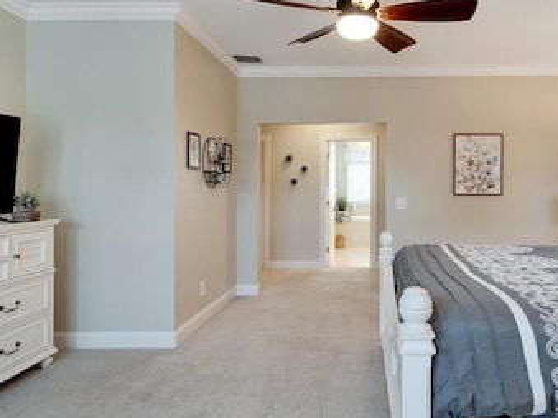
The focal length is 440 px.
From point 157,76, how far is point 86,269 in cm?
153

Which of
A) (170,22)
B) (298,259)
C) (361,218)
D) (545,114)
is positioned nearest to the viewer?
(170,22)

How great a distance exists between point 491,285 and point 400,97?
3396 mm

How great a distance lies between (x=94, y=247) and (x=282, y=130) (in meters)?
3.92

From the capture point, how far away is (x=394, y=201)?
4703mm

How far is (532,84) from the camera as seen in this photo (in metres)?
4.25

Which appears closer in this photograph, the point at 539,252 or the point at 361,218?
the point at 539,252

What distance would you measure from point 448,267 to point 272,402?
124cm

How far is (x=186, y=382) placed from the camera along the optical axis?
285 cm

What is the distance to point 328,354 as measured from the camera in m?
3.12

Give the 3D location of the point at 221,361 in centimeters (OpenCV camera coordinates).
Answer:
(-36, 106, 317)

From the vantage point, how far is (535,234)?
4.29m

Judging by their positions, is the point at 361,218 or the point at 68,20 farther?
the point at 361,218

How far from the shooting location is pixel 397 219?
4.69m

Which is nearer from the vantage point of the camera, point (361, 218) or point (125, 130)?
point (125, 130)

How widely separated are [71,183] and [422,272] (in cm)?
275

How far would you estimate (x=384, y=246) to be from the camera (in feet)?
9.47

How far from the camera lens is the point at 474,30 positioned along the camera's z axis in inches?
134

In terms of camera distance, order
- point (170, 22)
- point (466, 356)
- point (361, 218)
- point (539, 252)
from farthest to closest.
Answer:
point (361, 218), point (170, 22), point (539, 252), point (466, 356)

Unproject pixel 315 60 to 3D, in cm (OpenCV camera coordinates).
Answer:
(42, -153, 455)

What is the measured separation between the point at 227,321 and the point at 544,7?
12.0ft

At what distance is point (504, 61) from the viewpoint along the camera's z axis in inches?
163

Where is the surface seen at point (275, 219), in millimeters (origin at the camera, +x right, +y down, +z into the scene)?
(22, 176, 6995)
